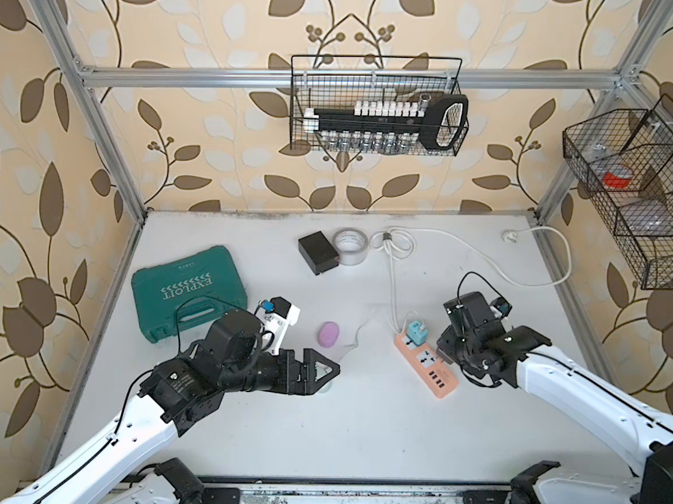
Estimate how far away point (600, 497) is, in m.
0.529
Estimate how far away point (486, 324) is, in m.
0.663
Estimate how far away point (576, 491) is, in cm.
56.7
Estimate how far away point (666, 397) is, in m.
0.834
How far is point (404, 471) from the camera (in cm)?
80.8
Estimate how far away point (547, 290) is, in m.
1.058
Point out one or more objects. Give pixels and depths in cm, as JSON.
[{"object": "white charging cable", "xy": [377, 318], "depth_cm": 99.8}, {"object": "white power strip cable", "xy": [508, 236], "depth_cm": 114.5}, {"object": "black box", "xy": [322, 256], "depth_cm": 107.9}, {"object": "clear tape roll", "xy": [352, 244], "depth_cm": 114.8}]
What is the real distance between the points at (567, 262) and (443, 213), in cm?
34.7
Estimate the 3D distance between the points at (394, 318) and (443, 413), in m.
0.231
